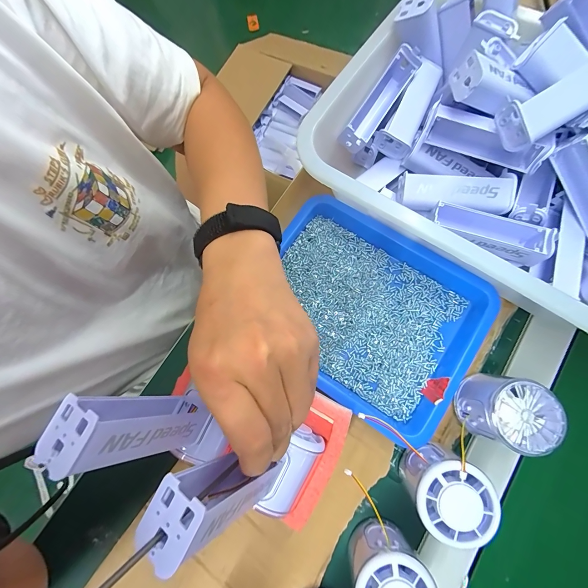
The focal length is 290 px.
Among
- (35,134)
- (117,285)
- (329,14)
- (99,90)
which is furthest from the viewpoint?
(329,14)

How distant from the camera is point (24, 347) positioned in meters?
0.214

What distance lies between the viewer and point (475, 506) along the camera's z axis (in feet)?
0.674

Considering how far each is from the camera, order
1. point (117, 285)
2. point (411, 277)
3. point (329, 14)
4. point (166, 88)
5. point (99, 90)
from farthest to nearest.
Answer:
point (329, 14)
point (411, 277)
point (117, 285)
point (166, 88)
point (99, 90)

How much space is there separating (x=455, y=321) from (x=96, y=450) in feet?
1.004

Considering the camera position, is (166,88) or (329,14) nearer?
(166,88)

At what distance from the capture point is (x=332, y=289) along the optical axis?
12.04 inches

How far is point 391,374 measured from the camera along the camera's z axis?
0.915ft

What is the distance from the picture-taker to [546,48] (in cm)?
23.7

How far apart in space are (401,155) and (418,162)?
23 mm

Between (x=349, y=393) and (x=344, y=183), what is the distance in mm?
194

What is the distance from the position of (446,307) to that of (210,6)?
88.27 inches

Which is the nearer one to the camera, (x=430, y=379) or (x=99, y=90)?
(x=99, y=90)

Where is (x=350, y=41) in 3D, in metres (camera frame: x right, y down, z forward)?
(0.288, -1.287, 1.463)

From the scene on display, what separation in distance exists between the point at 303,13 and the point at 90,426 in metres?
2.114

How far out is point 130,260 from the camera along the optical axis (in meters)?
0.271

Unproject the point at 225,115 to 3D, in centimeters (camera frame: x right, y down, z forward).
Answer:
(-6.7, -17.5, 28.1)

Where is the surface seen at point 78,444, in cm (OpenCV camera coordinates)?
(-10.0, 7.0, 13.4)

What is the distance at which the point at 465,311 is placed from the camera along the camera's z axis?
29.3 centimetres

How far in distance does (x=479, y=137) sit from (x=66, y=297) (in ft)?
1.288

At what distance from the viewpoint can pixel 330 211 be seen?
319mm

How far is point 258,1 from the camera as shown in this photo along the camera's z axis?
5.220ft

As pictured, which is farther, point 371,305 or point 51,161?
point 371,305
